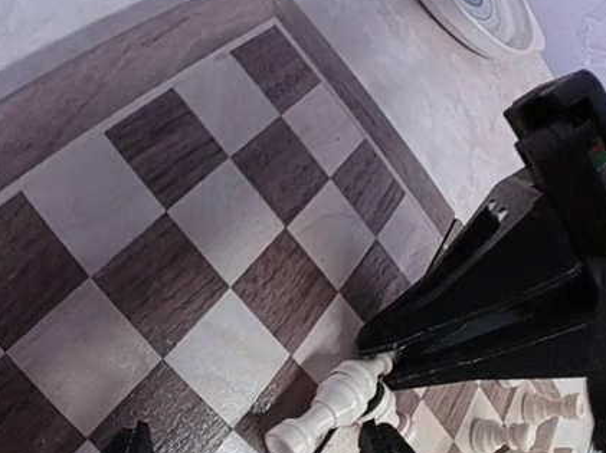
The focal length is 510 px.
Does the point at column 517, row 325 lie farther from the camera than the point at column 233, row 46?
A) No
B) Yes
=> A) No
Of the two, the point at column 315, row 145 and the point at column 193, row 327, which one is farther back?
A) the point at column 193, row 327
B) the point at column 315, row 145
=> B) the point at column 315, row 145
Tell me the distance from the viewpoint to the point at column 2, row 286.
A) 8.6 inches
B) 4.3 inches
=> B) 4.3 inches
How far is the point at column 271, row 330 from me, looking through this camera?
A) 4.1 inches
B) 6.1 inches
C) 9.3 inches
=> B) 6.1 inches
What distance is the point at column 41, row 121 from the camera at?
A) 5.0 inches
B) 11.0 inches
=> A) 5.0 inches
